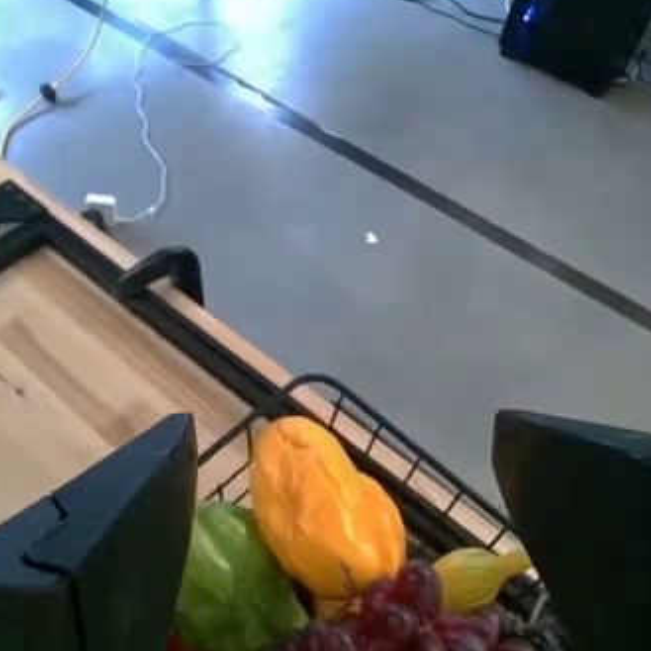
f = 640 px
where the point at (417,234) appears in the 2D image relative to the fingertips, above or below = above
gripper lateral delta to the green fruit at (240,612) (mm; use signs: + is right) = -35
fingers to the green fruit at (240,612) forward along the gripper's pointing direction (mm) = 141
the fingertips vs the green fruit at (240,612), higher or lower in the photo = higher
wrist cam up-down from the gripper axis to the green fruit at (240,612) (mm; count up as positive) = -178
